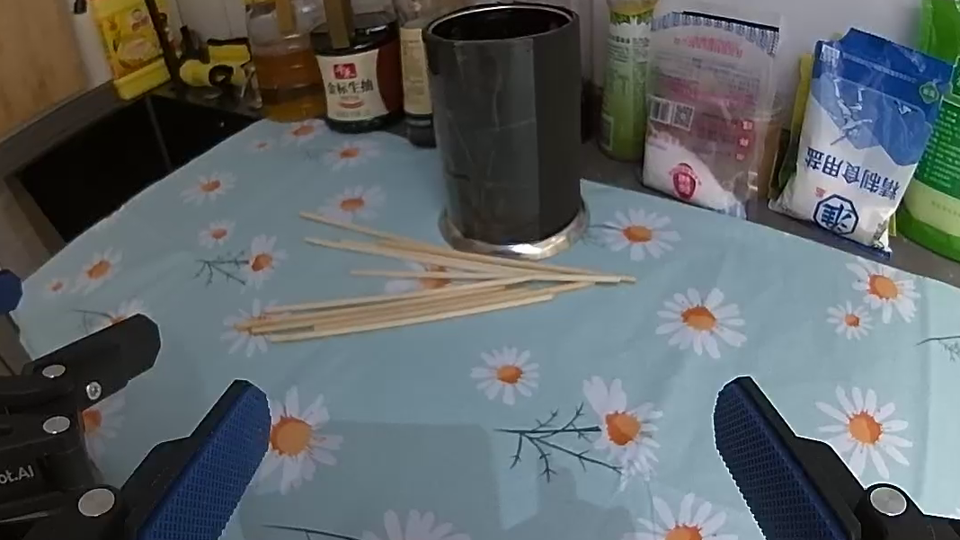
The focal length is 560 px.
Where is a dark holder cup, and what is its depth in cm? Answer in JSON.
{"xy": [503, 68], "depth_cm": 32.7}
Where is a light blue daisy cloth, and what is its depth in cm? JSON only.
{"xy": [493, 535], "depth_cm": 23.9}
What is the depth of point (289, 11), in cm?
57.6
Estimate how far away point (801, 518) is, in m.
0.071
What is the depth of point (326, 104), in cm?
60.0
